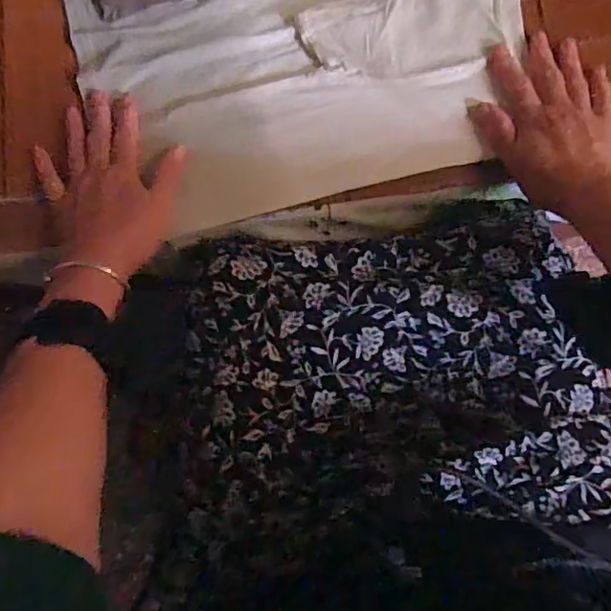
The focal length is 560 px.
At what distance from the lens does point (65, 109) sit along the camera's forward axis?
49.4 cm

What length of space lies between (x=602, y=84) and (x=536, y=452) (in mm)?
326

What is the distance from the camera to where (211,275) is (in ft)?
1.49

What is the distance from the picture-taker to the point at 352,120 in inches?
18.69

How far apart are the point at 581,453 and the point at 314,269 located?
0.796 feet

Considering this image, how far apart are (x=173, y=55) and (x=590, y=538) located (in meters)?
0.52

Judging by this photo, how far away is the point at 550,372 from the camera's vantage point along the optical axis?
436 mm

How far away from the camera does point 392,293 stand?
0.44 metres

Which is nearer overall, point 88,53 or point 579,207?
point 579,207

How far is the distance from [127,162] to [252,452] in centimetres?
26.6

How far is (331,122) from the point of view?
47.6 centimetres

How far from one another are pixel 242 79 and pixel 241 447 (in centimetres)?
32.1

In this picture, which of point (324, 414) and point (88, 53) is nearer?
point (324, 414)

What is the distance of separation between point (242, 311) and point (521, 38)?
35.4 cm

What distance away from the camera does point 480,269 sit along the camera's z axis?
449 mm

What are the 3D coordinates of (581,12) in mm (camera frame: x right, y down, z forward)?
(260, -275, 497)

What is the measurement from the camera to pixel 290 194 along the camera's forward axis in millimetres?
475

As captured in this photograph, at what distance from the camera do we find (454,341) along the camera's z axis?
453 millimetres

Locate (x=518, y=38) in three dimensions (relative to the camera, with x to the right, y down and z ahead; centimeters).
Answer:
(19.5, -24.4, 48.7)

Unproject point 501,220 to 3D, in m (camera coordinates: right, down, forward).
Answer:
(0.164, -0.072, 0.461)

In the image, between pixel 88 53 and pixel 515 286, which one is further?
pixel 88 53
